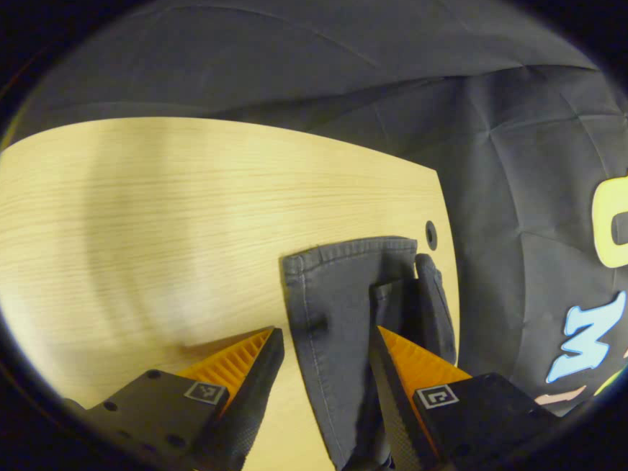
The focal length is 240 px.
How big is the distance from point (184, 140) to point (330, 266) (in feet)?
0.569

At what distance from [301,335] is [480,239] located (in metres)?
0.814

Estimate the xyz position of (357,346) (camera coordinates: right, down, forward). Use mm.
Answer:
(45, 135, 216)

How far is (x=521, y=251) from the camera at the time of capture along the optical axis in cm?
56.9

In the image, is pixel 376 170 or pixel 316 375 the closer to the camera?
pixel 316 375

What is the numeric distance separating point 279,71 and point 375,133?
61.7cm

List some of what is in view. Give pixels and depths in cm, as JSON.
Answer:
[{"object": "jeans", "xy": [347, 310], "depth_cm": 21.3}, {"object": "wooden table", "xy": [156, 224], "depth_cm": 12.3}]

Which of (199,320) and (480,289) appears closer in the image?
(199,320)

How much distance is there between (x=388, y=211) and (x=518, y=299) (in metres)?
0.743

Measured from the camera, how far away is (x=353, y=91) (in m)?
0.884

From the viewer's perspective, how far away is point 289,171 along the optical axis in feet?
0.683

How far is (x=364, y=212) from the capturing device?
11.19 inches

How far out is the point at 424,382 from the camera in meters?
0.072

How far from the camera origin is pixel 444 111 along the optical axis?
0.763 meters

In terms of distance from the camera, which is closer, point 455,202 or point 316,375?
point 316,375

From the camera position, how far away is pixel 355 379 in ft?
0.683

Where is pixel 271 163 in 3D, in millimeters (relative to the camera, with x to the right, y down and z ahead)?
(-38, -73, 195)

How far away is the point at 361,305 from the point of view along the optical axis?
0.227m
